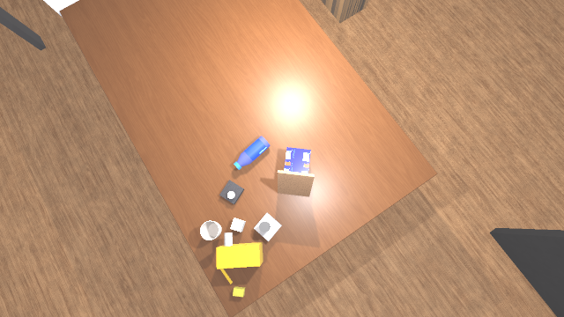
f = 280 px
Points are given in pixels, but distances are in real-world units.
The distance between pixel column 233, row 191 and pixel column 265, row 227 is 18.0 centimeters.
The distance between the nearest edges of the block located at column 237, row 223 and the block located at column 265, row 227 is 3.7 centimeters.
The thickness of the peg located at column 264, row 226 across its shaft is 3.3 centimeters.
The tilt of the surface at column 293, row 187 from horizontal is 73 degrees.
